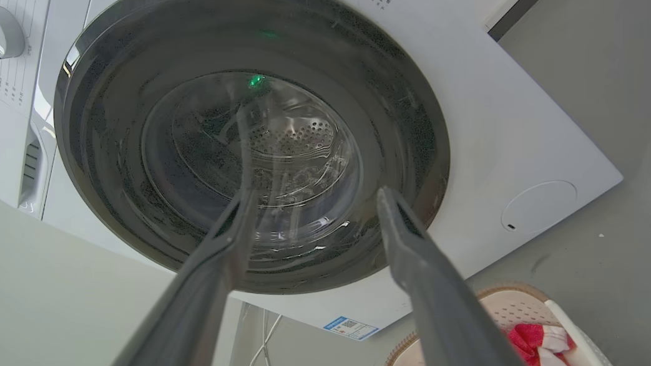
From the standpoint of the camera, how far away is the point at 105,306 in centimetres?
106.9

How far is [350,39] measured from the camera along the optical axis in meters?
0.29

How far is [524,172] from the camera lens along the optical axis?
0.45 meters

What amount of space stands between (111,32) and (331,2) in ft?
0.69

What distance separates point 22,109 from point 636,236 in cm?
87.0

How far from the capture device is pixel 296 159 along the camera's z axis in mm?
477

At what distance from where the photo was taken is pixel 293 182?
50.4cm

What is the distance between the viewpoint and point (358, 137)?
383 mm

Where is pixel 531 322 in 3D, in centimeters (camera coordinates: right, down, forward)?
(30.9, 21.0, 46.8)

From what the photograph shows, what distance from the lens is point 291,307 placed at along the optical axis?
656 millimetres

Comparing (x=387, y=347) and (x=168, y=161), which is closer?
(x=168, y=161)

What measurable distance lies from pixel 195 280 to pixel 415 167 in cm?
34.4

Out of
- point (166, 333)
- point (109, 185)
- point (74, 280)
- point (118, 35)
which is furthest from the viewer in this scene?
point (74, 280)

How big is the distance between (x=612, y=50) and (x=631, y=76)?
86mm

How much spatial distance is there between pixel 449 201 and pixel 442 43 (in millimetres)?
240

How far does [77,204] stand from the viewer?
18.32 inches

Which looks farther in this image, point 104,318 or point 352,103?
point 104,318

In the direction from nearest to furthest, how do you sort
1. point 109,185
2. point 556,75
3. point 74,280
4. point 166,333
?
point 166,333
point 109,185
point 556,75
point 74,280

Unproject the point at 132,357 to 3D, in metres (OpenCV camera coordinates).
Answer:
(-0.040, 0.036, 0.062)

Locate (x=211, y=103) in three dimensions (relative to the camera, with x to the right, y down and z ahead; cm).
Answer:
(-14.7, -10.4, 39.1)

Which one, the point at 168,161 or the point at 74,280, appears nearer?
the point at 168,161

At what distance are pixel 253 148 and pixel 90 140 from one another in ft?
0.68

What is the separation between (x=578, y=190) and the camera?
0.48m
